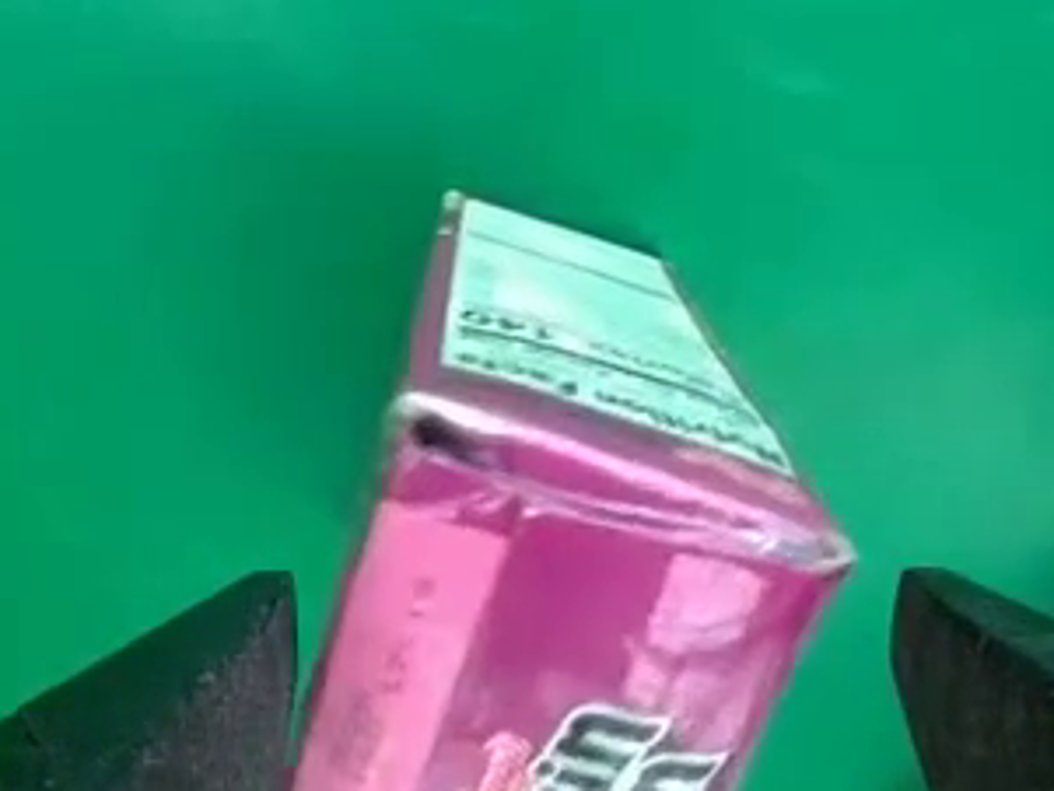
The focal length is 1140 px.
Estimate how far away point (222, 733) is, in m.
0.084
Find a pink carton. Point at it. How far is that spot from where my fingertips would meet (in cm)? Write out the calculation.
Where the fingertips would meet: pixel (623, 635), depth ≈ 10.9 cm
Pink carton: pixel (604, 554), depth ≈ 9.8 cm
Forward = object depth - fingertip depth = 9.8 - 10.9 = -1.1 cm
Right of the fingertips ≈ -0.3 cm
Down from the fingertips ≈ -0.9 cm
Distance = sqrt(forward^2 + right^2 + down^2) = sqrt((-1.1)^2 + (-0.3)^2 + (-0.9)^2) = 1.5 cm
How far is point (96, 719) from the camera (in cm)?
7.4
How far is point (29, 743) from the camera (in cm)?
7.1
